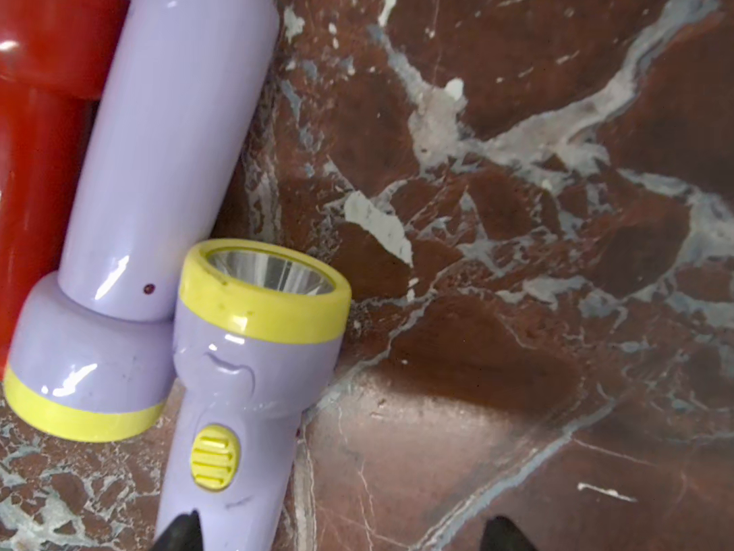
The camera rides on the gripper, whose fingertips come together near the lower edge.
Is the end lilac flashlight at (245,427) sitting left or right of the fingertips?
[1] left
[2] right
[1] left
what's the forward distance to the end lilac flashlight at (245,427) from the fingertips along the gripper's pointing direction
26 millimetres
